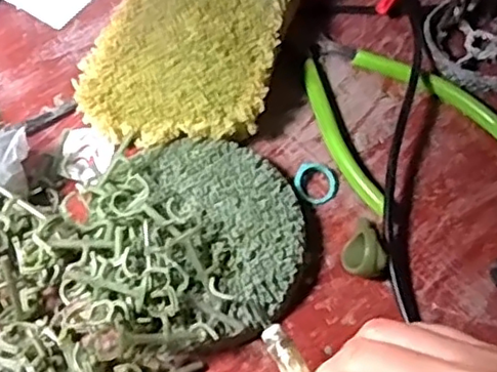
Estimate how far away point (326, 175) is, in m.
0.338
